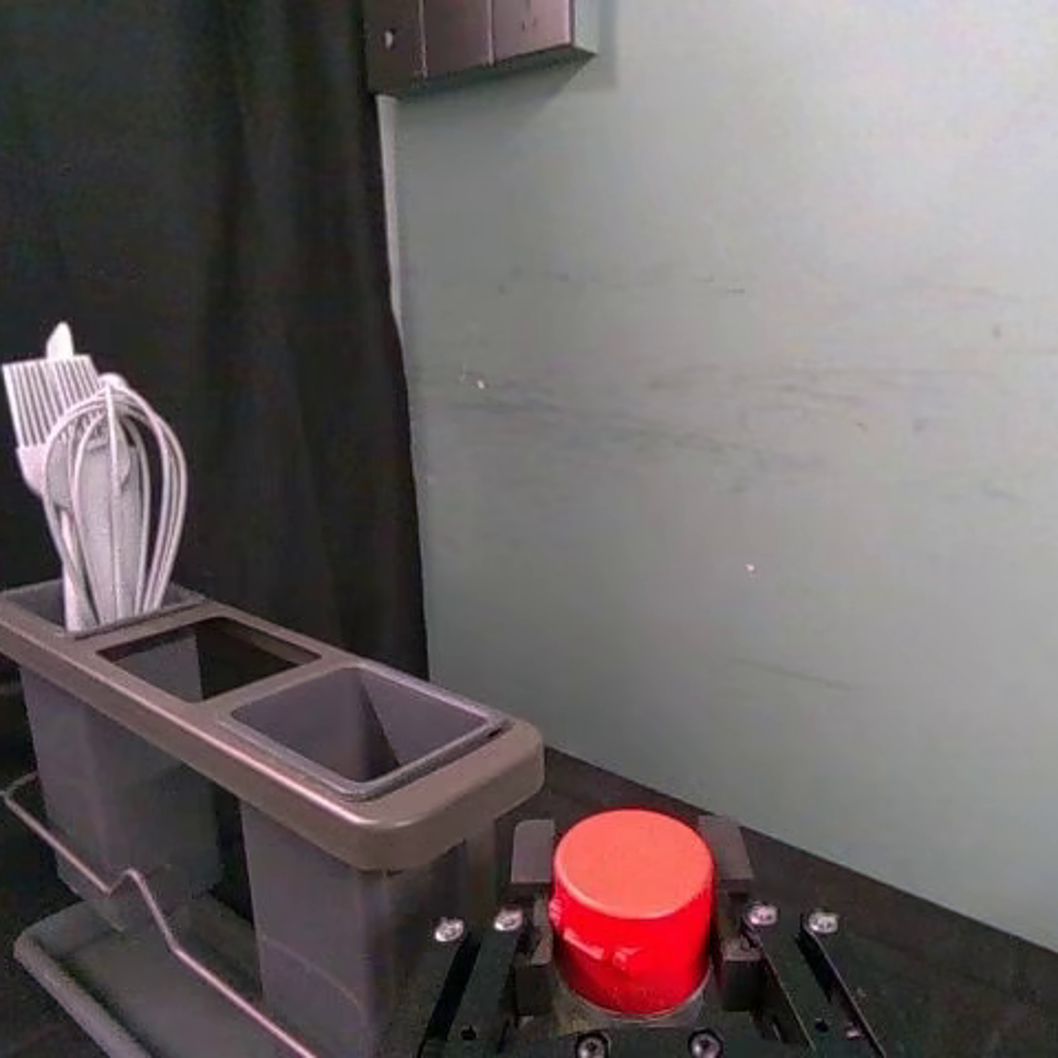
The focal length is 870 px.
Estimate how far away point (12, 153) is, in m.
0.748
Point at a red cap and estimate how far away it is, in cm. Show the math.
Position in the image: (635, 926)
Edges: (621, 1011), (639, 811)
Apparent size = sqrt((639 - 621)^2 + (1011 - 811)^2) = 201 px
Real size ≈ 2.7 cm
Depth = focal length * real size / apparent size = 870 * 2.7 / 201 = 11.7 cm
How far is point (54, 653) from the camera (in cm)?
27.9
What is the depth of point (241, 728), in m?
0.226
